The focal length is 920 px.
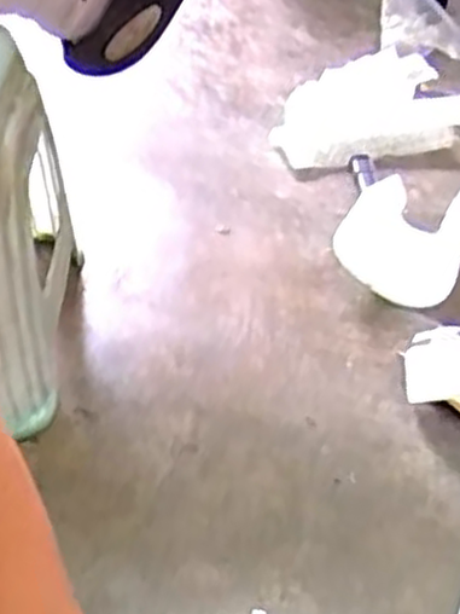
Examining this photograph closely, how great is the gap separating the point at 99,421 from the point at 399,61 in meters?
0.711

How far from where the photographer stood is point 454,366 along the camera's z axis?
699mm

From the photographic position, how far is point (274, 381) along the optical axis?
2.374 ft

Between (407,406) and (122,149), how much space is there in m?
0.487

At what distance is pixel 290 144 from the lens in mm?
1040

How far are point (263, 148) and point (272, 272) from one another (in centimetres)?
25.4

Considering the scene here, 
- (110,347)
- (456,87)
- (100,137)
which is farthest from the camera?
(456,87)

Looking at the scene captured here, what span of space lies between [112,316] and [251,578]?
0.294 meters

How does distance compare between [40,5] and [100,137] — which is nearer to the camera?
[40,5]

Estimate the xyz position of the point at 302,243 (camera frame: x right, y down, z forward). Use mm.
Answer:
(67, -58, 887)

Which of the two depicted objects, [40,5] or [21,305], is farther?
[40,5]

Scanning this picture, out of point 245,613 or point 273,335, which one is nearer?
point 245,613

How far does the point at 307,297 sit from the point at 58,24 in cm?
30.4

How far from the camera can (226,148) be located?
1.049 meters

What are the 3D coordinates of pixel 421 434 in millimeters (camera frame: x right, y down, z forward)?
(139, 94, 681)

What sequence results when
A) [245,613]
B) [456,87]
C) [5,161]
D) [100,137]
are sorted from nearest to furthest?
[245,613]
[5,161]
[100,137]
[456,87]

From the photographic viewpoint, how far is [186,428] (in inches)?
26.48

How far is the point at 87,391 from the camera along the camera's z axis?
692mm

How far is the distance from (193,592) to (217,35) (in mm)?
953

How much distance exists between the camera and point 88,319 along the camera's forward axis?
760 mm

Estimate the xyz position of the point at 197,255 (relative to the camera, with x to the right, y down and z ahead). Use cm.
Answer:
(-3.1, -4.8, 88.3)

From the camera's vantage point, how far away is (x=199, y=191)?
98.0 cm

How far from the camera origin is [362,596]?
55.3cm
